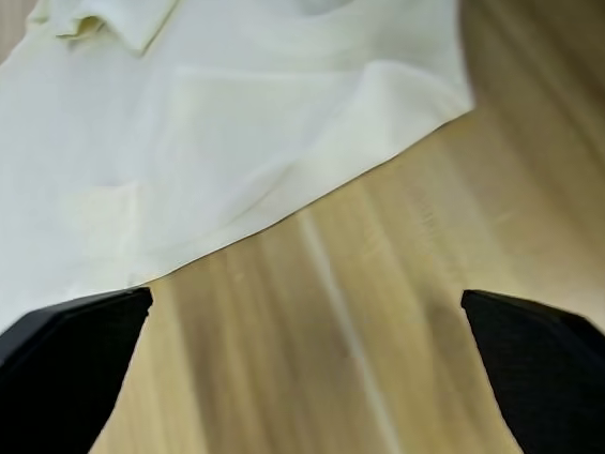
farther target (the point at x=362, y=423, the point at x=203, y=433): the point at x=203, y=433
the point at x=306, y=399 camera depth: 12.9 centimeters
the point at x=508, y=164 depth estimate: 11.9 centimeters
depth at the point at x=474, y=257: 11.6 centimeters
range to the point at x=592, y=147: 10.9 centimeters
